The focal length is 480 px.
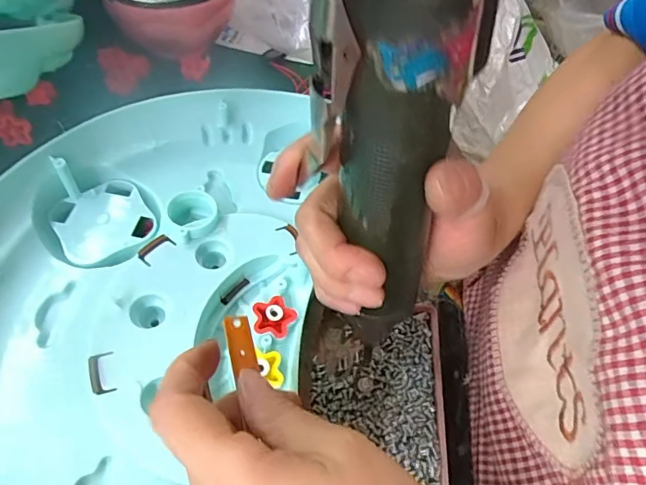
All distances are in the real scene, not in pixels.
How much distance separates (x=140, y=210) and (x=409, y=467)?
22.7 cm

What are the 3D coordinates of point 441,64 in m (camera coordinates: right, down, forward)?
(0.035, -0.053, 0.145)

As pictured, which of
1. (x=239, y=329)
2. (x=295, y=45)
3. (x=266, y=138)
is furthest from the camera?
(x=295, y=45)

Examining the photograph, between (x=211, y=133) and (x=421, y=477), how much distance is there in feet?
0.852

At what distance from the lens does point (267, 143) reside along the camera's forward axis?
0.352 m

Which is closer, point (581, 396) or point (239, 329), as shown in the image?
point (581, 396)

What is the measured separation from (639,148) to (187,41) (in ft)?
1.238

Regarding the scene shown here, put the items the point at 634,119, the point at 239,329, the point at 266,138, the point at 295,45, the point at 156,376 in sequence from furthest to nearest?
1. the point at 295,45
2. the point at 266,138
3. the point at 156,376
4. the point at 239,329
5. the point at 634,119

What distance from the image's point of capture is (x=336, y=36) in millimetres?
140

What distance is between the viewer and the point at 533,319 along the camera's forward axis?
0.231 metres

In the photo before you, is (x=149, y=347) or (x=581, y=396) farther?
(x=149, y=347)

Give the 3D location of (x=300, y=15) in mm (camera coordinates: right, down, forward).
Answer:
(-20, -205, 437)

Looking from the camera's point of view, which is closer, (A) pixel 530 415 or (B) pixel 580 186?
(B) pixel 580 186

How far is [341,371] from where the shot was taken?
1.007 ft

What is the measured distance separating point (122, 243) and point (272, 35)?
28.0cm

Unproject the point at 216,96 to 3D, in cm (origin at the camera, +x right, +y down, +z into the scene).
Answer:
(-7.4, -10.1, 33.4)

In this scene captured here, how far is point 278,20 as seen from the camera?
47.7 cm

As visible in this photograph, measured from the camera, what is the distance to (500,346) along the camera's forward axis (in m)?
0.244

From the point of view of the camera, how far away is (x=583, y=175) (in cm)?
18.6

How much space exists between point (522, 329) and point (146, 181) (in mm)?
252

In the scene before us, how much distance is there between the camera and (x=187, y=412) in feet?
0.519

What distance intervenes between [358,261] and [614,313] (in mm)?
92

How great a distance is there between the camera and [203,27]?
424 mm
